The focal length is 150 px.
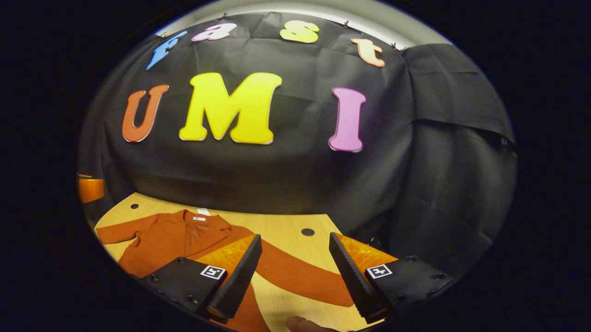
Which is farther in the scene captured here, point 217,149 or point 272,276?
point 217,149

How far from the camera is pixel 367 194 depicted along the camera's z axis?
2.242ft

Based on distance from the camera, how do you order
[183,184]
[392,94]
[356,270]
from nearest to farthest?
[356,270] → [183,184] → [392,94]

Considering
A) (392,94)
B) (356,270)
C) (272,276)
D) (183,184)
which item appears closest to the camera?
(356,270)

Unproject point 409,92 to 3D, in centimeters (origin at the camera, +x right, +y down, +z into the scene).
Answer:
(68.1, -52.5, 58.0)

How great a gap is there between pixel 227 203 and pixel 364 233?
0.770 m

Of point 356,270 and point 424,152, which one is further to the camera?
point 424,152

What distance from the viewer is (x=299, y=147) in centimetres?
55.2

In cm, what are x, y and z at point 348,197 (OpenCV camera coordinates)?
(25.5, 15.3, 68.4)

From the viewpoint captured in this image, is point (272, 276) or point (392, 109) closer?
point (272, 276)

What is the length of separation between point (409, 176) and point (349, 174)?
1.180ft

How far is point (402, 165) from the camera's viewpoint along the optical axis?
25.61 inches

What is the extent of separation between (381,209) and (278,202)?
0.562 meters

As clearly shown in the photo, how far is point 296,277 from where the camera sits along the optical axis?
306 mm

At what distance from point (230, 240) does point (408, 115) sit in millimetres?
1075

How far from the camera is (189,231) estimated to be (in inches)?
15.24

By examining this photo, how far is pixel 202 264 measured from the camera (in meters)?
0.061

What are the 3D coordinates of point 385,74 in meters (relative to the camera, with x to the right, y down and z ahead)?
(0.505, -0.611, 0.561)

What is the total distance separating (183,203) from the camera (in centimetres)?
55.4

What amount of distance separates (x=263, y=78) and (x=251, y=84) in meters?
0.053

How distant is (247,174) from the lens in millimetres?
544

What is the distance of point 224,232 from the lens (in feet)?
1.443

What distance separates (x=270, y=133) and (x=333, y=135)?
0.248m
